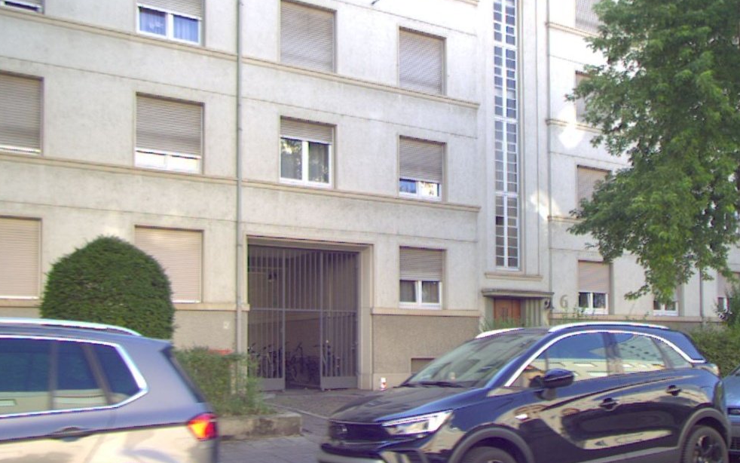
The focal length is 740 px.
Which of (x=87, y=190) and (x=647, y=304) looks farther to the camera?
(x=647, y=304)

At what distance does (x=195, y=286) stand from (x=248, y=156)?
3.39 metres

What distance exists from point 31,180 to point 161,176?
278cm

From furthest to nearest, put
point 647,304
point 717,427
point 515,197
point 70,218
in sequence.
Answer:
point 647,304, point 515,197, point 70,218, point 717,427

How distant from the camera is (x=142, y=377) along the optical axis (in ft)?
14.6

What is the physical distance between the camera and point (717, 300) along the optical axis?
2333 cm

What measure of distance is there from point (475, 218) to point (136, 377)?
61.0 feet

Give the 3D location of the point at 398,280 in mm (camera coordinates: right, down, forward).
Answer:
(811, 1359, 21320)

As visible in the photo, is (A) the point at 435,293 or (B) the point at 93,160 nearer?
(B) the point at 93,160

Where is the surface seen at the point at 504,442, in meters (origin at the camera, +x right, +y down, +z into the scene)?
(1.07, 1.60, 5.72)

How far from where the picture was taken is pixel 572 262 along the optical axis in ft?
78.7

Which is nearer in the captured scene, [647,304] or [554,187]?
[554,187]

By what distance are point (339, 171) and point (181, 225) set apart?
14.7ft

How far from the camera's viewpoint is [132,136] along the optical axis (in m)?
17.7

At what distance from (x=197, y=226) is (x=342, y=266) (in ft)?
16.0

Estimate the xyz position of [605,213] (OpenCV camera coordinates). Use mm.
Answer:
(5186, -384, 16354)

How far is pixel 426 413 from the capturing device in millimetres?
5436

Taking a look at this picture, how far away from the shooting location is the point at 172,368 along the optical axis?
4620 millimetres

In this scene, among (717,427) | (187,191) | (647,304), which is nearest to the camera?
(717,427)

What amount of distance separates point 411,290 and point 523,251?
4.39m

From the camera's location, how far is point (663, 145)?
13760mm

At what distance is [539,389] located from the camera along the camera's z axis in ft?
19.5

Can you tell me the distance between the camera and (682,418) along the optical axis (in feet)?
22.4
